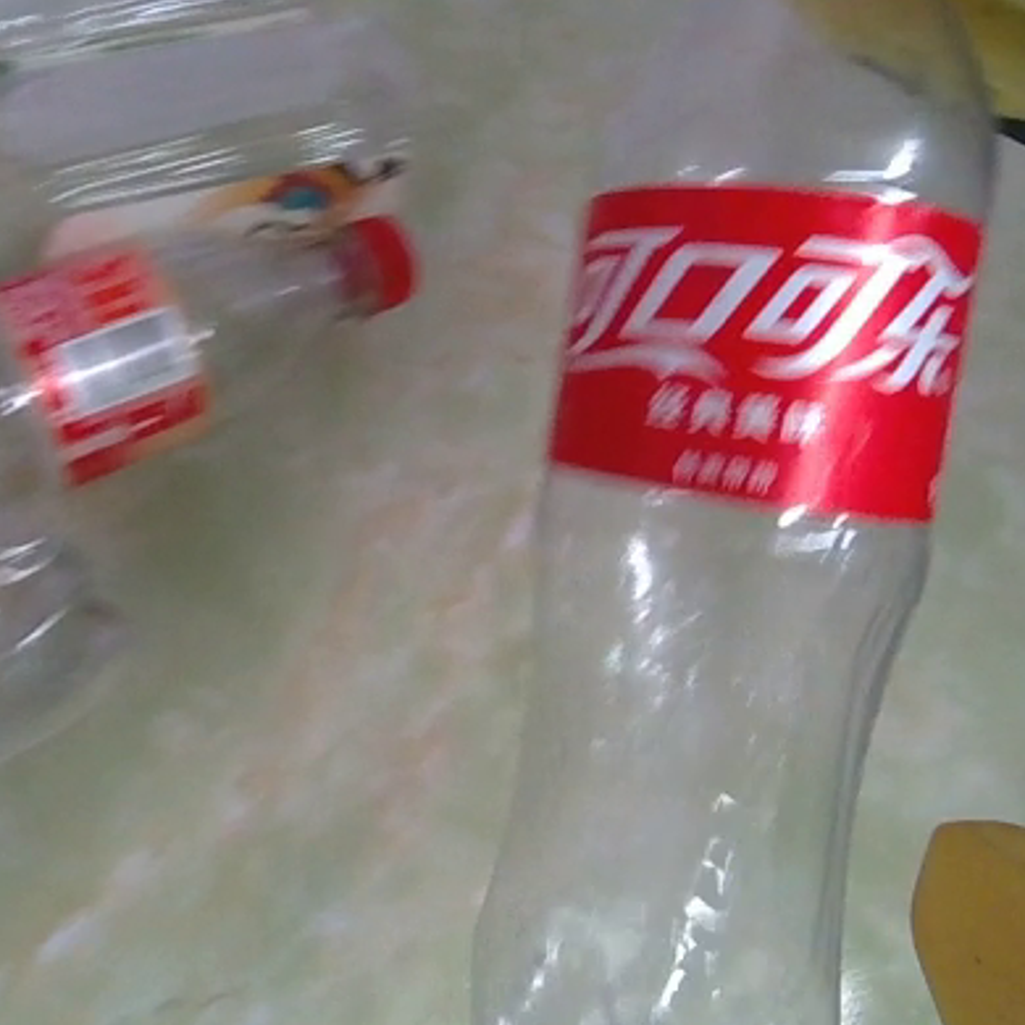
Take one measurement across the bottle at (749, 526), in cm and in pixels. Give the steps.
Real size ≈ 5.8 cm
Edge pixels: (542, 492), (926, 556)
Apparent size = √((926 − 542)² + (556 − 492)²) = 389 px
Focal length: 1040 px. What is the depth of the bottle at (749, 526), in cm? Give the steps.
Depth = focal length × real size / apparent size = 1040 × 5.8 / 389 = 15.5 cm
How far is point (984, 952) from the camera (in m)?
0.08
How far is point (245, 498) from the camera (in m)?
0.33
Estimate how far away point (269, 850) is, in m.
0.28
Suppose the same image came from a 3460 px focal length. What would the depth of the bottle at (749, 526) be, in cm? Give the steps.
Depth = focal length × real size / apparent size = 3460 × 5.8 / 389 = 51.6 cm
